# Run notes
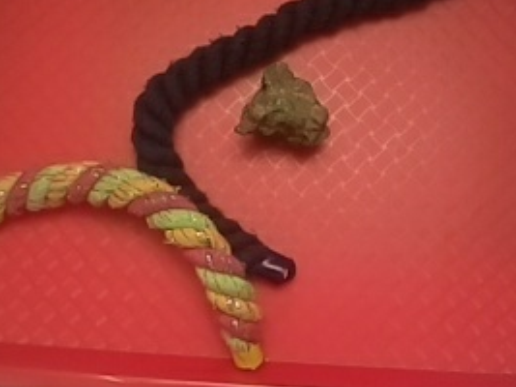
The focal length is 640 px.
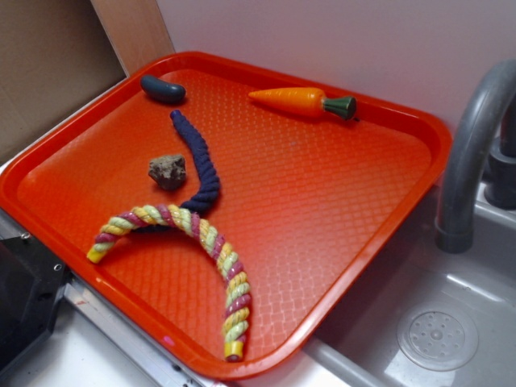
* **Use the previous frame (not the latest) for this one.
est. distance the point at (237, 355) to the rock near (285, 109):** 0.102 metres
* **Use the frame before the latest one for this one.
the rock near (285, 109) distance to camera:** 0.256 metres
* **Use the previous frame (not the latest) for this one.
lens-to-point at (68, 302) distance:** 0.277 metres
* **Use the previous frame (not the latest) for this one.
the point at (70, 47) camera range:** 0.293 metres
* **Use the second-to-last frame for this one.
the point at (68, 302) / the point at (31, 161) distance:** 0.066 metres
